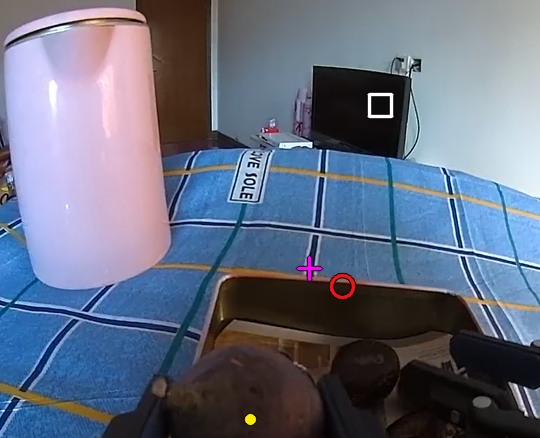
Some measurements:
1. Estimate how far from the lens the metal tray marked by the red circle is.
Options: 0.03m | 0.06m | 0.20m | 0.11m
0.20m
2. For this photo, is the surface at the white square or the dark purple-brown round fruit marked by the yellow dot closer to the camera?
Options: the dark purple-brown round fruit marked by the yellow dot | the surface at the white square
the dark purple-brown round fruit marked by the yellow dot
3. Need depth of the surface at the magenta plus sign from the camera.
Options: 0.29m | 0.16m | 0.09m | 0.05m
0.29m
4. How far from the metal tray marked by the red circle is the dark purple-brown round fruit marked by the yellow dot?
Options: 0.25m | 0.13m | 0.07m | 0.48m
0.13m
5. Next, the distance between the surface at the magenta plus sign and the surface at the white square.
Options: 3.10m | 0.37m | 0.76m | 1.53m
1.53m
